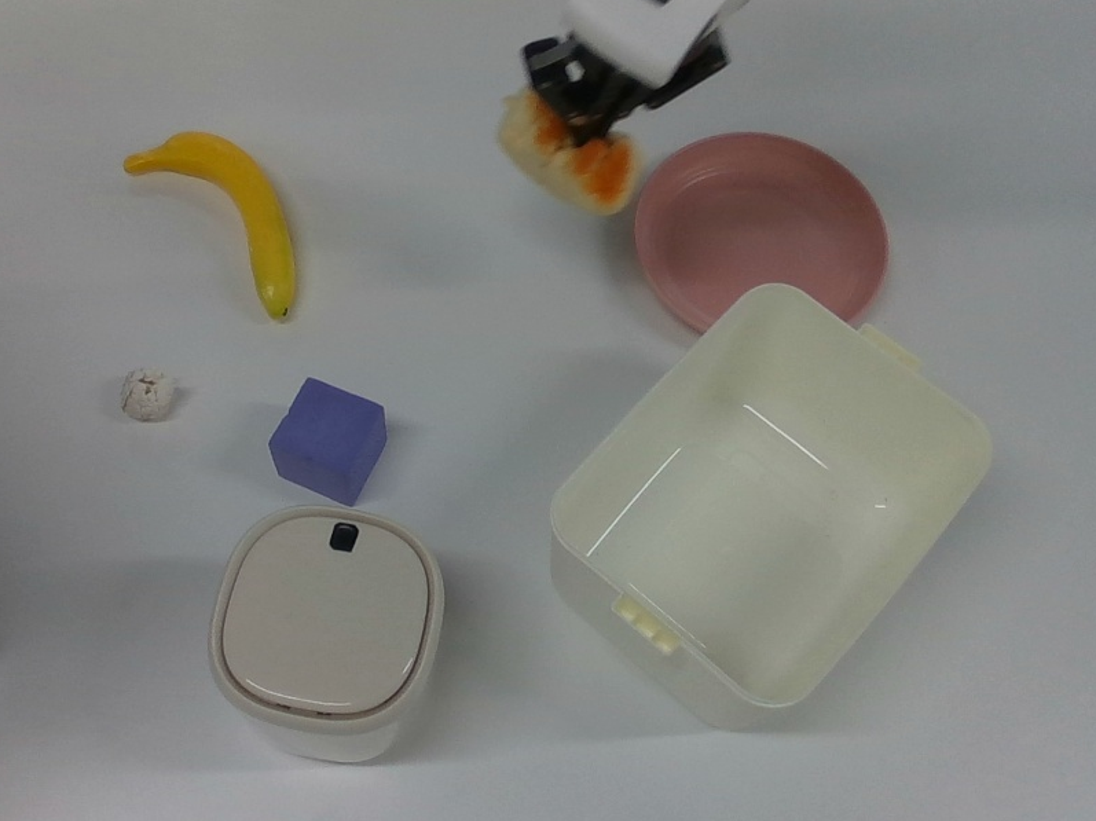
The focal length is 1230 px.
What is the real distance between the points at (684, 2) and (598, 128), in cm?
20.7
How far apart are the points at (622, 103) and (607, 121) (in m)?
0.023
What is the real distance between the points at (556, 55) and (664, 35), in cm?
12.8
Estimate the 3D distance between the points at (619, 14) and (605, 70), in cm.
12.8
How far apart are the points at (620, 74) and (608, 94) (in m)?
0.024
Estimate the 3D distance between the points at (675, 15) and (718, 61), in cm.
15.8
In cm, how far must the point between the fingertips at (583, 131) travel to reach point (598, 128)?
1.8
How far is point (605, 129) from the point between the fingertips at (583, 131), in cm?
2.4
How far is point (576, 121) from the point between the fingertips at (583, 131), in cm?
3.1
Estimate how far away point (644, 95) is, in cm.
75.7
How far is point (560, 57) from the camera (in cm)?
71.5
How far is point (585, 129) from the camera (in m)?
0.795
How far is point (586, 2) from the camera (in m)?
0.598
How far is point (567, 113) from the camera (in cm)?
76.3
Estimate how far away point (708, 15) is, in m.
0.601
